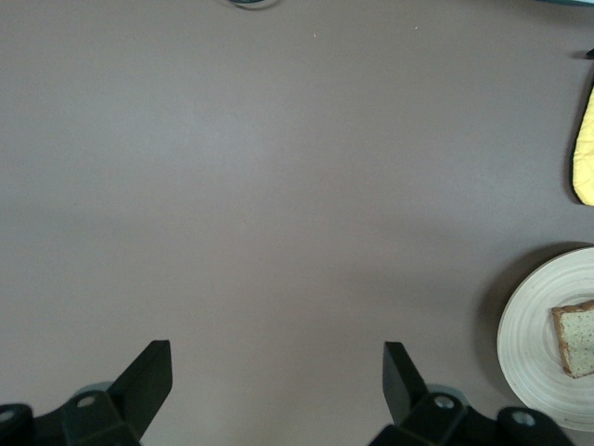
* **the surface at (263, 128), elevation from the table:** 0 centimetres.
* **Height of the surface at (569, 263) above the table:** 4 centimetres.
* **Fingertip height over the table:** 44 centimetres.
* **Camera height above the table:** 59 centimetres.
